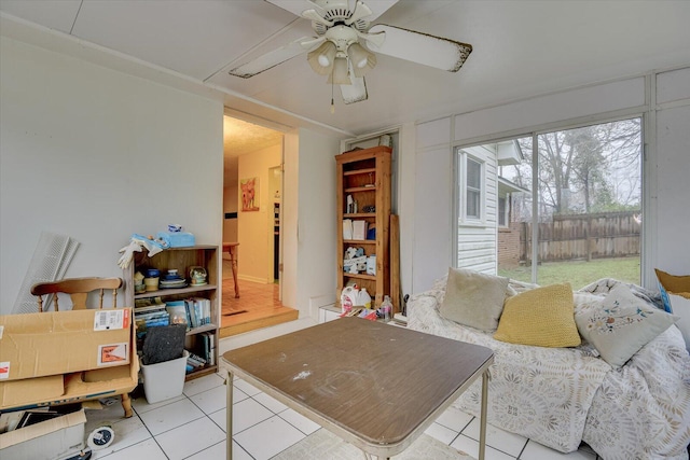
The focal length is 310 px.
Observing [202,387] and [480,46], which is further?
[202,387]

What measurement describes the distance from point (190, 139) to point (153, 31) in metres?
1.04

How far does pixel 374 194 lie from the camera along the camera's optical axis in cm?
414

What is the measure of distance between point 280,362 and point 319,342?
283 millimetres

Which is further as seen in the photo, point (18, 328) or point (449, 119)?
point (449, 119)

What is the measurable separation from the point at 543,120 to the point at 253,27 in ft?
8.56

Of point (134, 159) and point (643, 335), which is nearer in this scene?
point (643, 335)

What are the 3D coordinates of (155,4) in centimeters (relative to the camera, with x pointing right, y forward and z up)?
(-108, 175, 128)

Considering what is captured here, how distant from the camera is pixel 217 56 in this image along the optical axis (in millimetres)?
2309

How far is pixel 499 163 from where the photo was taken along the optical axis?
3324 millimetres

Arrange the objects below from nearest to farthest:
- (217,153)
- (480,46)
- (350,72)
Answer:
(350,72) → (480,46) → (217,153)

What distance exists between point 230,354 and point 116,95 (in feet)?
7.94

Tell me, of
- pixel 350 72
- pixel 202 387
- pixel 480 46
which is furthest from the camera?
pixel 202 387

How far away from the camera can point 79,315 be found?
2.06 metres

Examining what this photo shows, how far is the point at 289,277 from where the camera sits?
4.00m

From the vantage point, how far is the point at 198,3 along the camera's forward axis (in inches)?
68.1

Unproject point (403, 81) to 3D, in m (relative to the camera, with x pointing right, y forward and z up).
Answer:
(0.51, 2.69, 1.30)

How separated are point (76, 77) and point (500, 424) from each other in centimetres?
392

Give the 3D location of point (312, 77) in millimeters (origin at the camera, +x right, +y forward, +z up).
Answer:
(-278, 2598, 1294)

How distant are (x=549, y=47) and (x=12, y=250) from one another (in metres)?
3.95

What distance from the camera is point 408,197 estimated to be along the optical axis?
375 centimetres

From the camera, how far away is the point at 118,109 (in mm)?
2512

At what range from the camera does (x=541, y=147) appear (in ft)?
9.61
